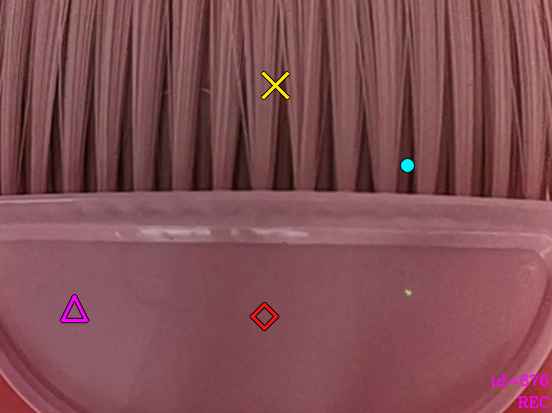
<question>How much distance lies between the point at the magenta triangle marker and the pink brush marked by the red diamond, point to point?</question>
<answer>Best guess: 0.032 m.</answer>
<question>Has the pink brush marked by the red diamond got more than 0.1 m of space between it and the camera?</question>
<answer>No</answer>
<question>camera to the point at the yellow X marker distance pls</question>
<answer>Looks like 0.075 m.</answer>
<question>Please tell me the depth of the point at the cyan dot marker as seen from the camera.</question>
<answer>Maybe 0.076 m.</answer>
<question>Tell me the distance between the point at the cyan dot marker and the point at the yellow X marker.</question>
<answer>0.025 m or so.</answer>
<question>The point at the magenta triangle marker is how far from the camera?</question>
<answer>Around 0.072 m.</answer>
